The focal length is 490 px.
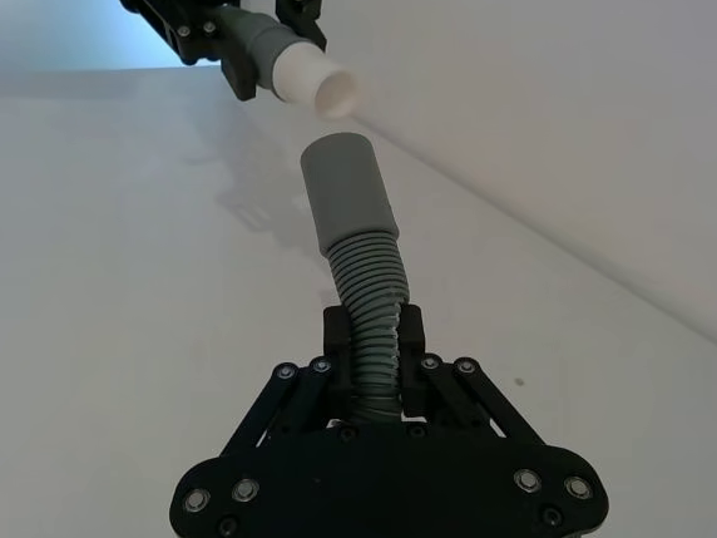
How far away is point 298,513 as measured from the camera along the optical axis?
0.315ft

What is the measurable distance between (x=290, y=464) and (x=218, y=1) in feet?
0.59

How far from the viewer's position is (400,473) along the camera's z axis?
10.4cm

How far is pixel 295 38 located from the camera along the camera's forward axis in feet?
0.62

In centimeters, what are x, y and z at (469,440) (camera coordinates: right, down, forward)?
(2.5, 3.9, 11.1)

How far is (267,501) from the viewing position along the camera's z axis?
99mm

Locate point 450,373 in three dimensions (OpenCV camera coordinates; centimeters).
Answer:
(2.7, 3.0, 14.4)

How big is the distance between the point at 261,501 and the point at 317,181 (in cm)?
11.0

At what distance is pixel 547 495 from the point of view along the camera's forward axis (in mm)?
101

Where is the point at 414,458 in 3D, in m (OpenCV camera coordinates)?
(0.012, 0.041, 0.108)

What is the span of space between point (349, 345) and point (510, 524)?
70 millimetres

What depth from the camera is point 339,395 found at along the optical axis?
145 millimetres

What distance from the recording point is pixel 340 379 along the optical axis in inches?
5.76

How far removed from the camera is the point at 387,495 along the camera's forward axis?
0.326 ft

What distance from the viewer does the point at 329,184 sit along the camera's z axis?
174mm

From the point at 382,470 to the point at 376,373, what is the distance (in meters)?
0.05

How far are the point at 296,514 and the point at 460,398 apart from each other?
0.189 feet

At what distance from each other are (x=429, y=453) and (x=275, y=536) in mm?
36
